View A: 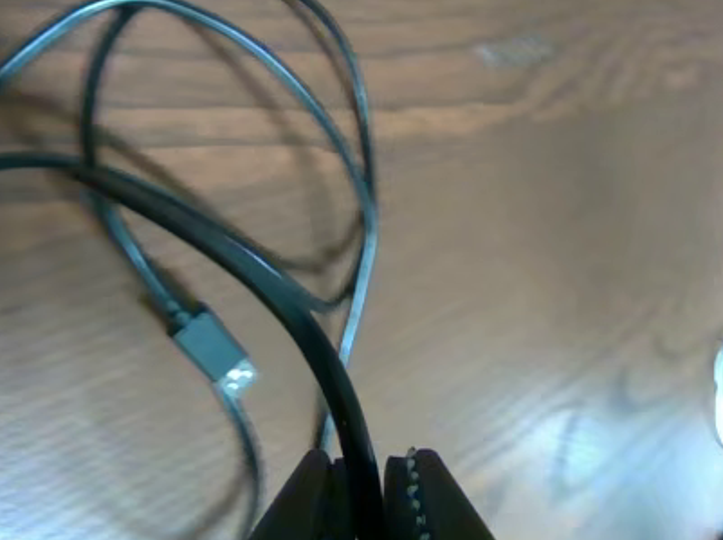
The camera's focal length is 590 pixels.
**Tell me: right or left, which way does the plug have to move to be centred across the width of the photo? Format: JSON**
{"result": "right"}

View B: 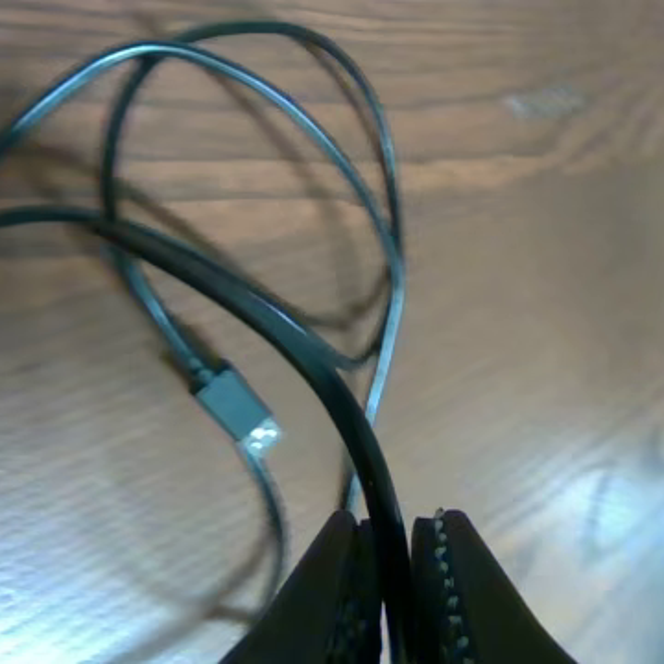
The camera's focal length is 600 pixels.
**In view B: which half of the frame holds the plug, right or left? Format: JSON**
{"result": "left"}

